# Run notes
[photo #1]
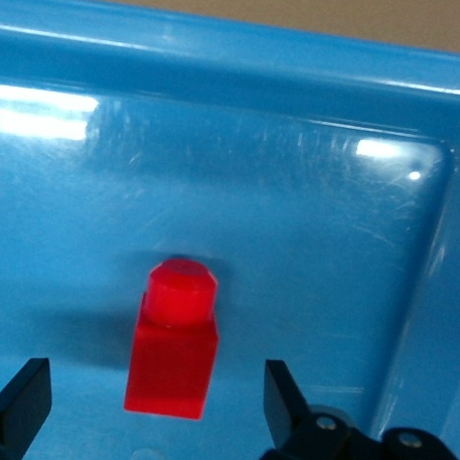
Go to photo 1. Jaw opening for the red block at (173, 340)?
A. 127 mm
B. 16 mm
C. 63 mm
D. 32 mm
D. 32 mm
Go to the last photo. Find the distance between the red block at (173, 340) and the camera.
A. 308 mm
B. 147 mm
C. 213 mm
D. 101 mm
B. 147 mm
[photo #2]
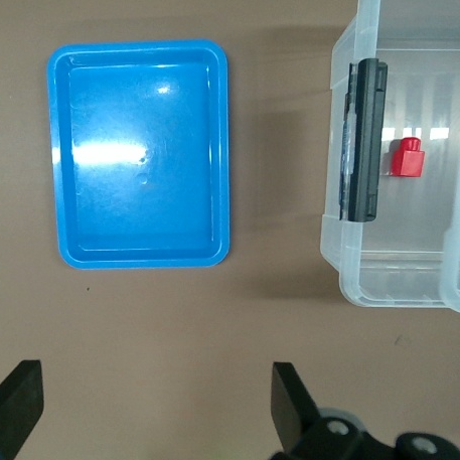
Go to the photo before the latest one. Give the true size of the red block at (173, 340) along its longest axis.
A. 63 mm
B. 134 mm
A. 63 mm
